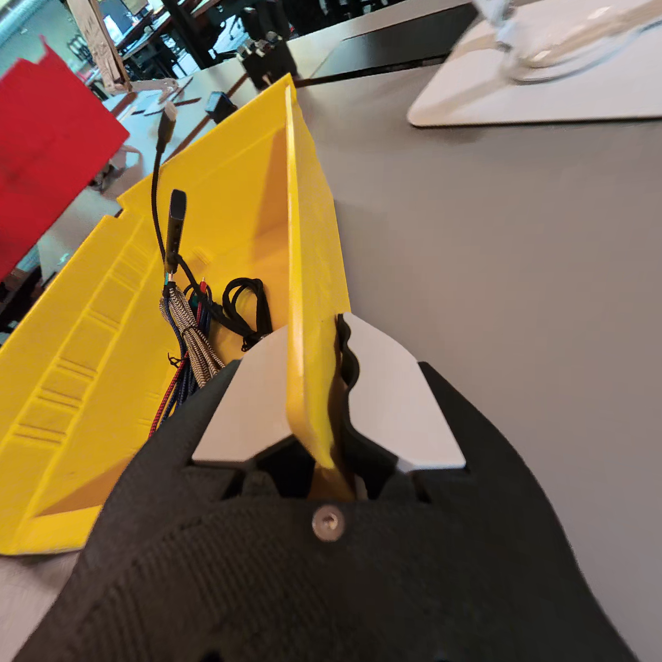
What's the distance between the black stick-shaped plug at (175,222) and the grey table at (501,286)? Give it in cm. 22.6 cm.
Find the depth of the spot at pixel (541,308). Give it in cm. 15.9 cm.
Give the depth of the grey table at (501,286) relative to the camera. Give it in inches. 6.9 in.
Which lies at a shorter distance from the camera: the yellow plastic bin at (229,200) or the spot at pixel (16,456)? The spot at pixel (16,456).
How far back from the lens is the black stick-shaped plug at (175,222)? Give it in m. 0.199 m.
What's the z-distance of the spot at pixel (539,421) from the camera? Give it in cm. 13.7 cm.
